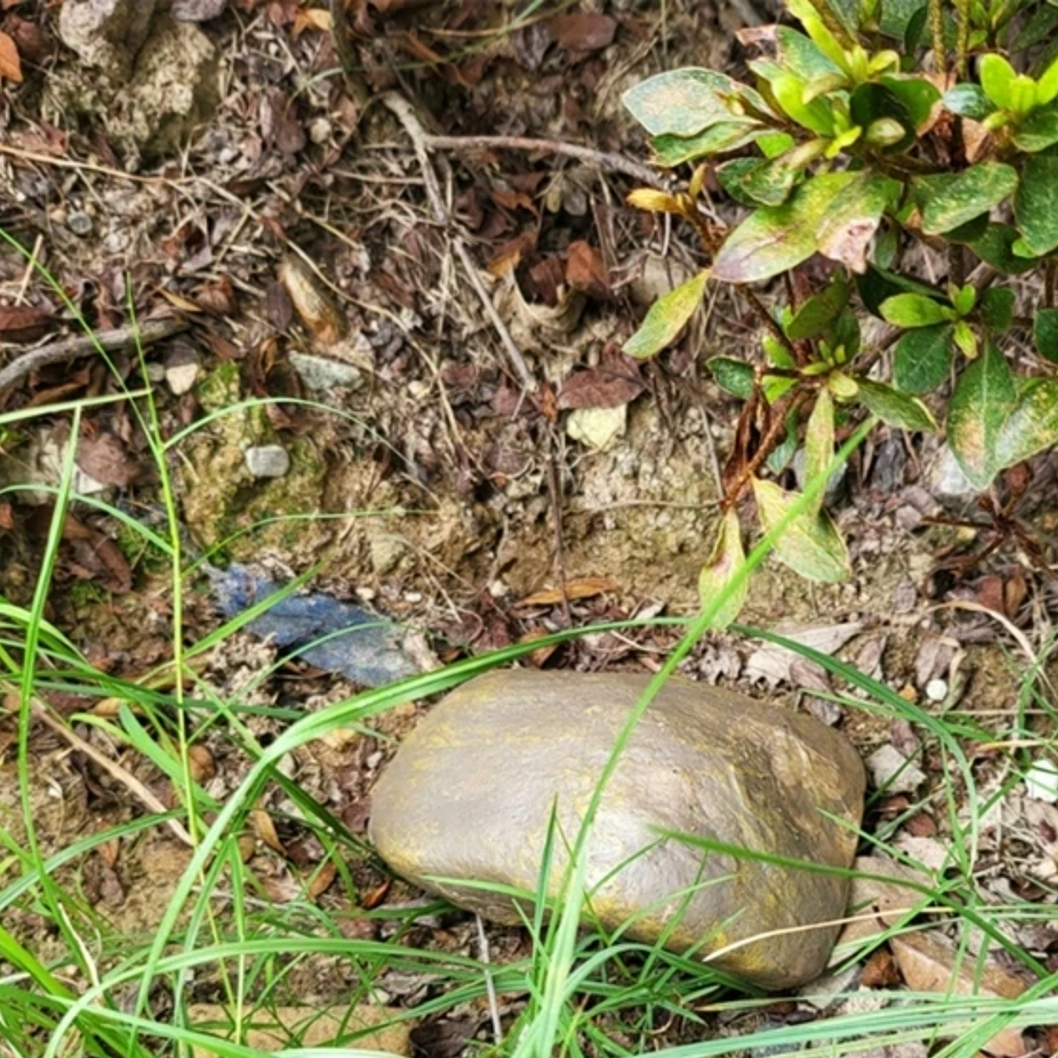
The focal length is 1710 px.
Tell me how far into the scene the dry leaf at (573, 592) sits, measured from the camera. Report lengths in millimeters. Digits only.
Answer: 631
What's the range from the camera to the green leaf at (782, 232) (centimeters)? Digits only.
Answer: 44.0
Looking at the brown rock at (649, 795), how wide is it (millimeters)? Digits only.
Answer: 79
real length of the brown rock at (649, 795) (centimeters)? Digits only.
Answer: 15.0
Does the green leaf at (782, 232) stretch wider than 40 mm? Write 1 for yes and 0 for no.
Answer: 0
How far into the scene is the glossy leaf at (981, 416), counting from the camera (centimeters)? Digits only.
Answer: 47.3
